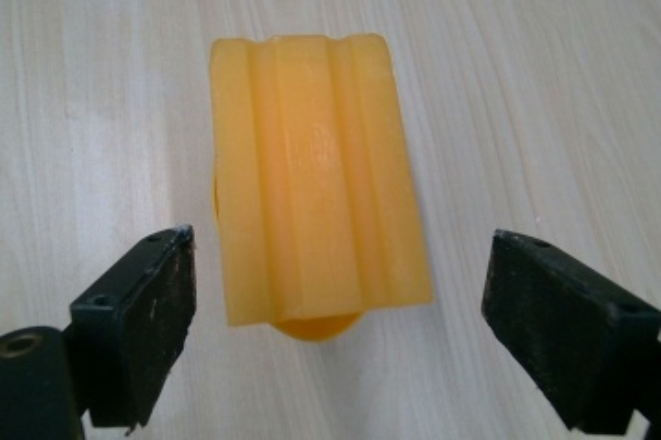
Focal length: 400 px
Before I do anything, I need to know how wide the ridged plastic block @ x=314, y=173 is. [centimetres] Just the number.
7.1

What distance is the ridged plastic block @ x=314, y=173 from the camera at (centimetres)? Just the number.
14.2

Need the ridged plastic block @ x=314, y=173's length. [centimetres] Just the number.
11.8

